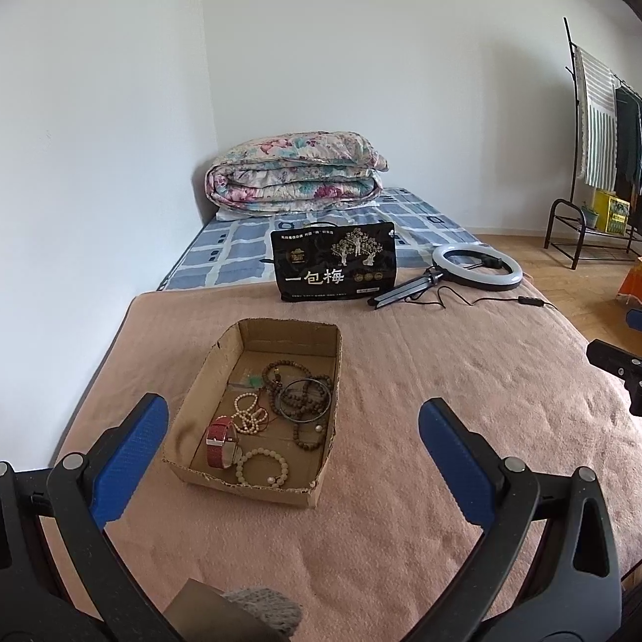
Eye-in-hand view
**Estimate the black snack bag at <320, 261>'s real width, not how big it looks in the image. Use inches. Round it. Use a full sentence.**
The width of the black snack bag at <320, 261> is 6 inches.

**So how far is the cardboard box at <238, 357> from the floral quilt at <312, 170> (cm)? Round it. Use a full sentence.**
The floral quilt at <312, 170> lies at a distance from the cardboard box at <238, 357> of about 91 centimetres.

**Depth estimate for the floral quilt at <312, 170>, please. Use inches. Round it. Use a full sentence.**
The floral quilt at <312, 170> is at a depth of 44 inches.

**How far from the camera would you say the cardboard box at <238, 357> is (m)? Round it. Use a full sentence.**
The cardboard box at <238, 357> sits 0.48 metres from the camera.

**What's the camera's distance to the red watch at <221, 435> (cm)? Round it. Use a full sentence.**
Along the camera's viewing axis, the red watch at <221, 435> is 30 centimetres out.

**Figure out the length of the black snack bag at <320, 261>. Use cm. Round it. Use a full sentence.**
Judging from the image, the black snack bag at <320, 261> is about 23 centimetres long.

